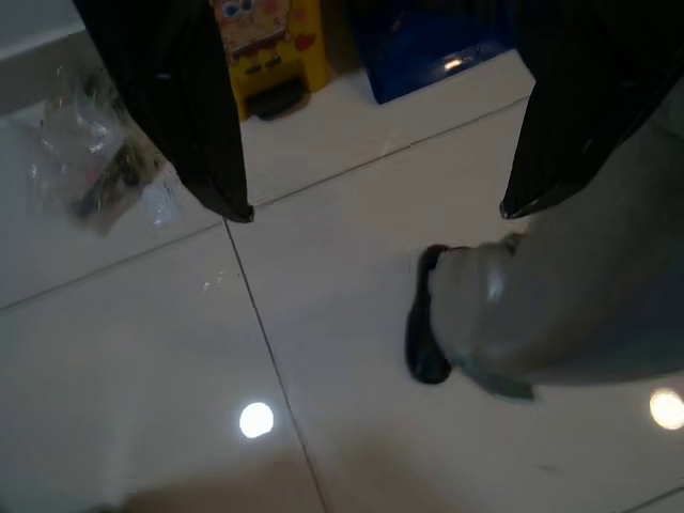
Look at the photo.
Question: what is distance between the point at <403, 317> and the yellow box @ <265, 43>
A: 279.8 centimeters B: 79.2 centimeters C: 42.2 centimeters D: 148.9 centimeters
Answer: C

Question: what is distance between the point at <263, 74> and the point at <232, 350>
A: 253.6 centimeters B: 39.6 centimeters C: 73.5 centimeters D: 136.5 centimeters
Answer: B

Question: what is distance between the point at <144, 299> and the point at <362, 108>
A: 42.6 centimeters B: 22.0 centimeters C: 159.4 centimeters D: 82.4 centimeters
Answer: A

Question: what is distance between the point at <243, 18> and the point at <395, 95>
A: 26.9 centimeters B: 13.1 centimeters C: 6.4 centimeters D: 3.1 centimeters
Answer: A

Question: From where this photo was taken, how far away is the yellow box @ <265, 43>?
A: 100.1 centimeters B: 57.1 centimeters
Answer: B

